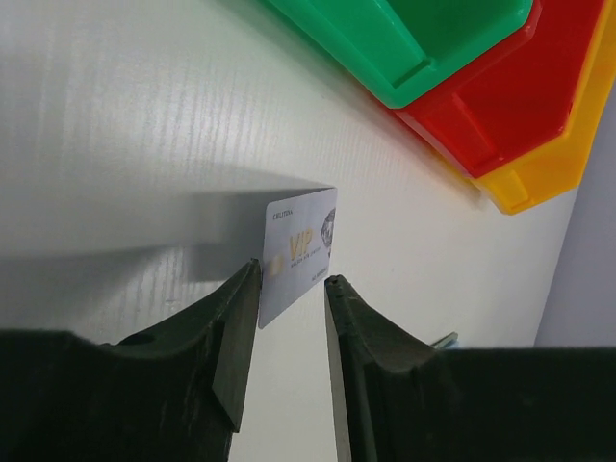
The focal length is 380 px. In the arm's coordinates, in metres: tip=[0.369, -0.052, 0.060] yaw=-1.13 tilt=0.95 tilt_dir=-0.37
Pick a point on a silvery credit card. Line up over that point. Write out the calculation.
Silvery credit card: pixel (298, 221)
Going straight down, the gripper lands at: (232, 258)
Offset right in the picture: about 0.031 m
Offset up in the picture: about 0.014 m
Picture right, in the arm's axes = (cos(yaw), sin(yaw)) = (cos(-1.13), sin(-1.13)) = (0.427, -0.904)
Picture up, in the arm's axes = (-sin(yaw), cos(yaw)) = (0.904, 0.427)
Move = offset right * picture right + offset up * picture up = 0.031 * (0.427, -0.904) + 0.014 * (0.904, 0.427) = (0.026, -0.022) m
Target = tip + move = (0.369, -0.052) + (0.026, -0.022) = (0.395, -0.074) m
Length of the move = sqrt(0.026^2 + (-0.022)^2) = 0.034 m
Already lined up (within 0.02 m)? 0.034 >= 0.02, so no
